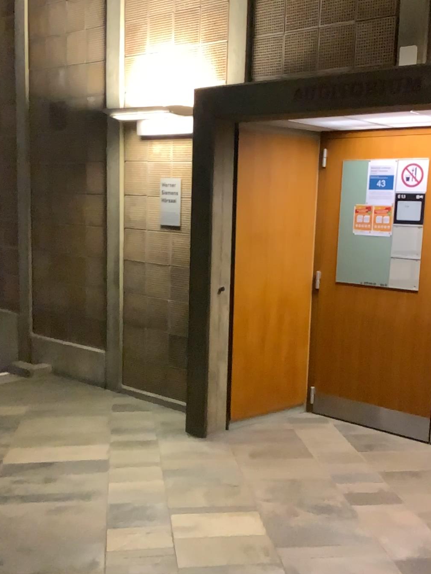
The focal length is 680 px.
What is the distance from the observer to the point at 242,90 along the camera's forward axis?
13.3ft

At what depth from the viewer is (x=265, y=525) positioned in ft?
10.7

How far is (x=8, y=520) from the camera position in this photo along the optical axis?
10.7 ft

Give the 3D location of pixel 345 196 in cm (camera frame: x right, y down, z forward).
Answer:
(92, -64, 481)

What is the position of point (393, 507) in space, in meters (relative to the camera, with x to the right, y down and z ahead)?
(0.93, 1.15, 3.52)

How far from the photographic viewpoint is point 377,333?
15.6 feet

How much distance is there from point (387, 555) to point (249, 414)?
1.92m

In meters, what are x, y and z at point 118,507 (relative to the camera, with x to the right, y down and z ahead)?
(-0.49, 1.10, 3.42)

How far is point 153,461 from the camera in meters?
4.04

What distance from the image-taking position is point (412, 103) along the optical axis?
11.3 feet

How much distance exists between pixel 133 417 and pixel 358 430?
1.59 meters

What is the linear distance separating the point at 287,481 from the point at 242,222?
1717 mm

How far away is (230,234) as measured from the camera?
14.7ft

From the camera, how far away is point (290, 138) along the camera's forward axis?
4.70m

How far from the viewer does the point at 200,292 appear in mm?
4409

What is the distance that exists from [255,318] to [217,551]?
6.56 feet

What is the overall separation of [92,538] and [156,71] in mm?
3306
